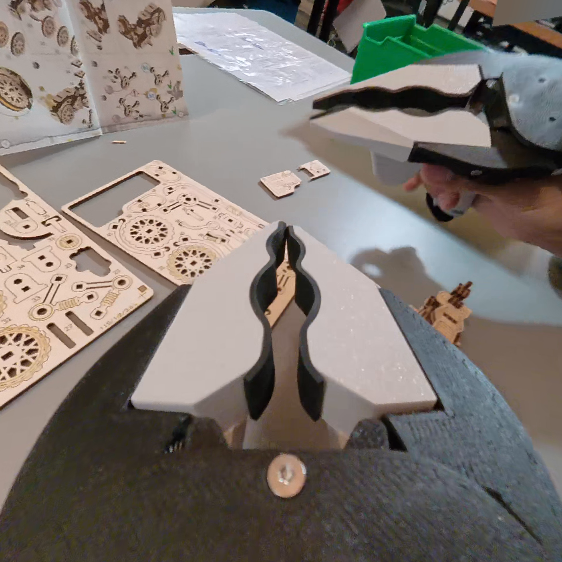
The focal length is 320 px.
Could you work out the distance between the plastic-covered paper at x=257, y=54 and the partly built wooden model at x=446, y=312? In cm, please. Best guess: 49.4cm.
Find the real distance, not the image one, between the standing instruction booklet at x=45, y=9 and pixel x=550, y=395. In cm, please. ~44.5cm
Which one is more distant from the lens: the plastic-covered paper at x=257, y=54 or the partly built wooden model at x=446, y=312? The plastic-covered paper sits farther back.
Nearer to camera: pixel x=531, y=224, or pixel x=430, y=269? Pixel x=531, y=224, I think.
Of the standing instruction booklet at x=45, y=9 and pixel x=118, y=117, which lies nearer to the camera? Looks like the standing instruction booklet at x=45, y=9.
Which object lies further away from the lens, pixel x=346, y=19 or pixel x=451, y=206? The farther one is pixel x=346, y=19.
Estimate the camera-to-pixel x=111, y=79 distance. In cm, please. Looks like 26.8cm.
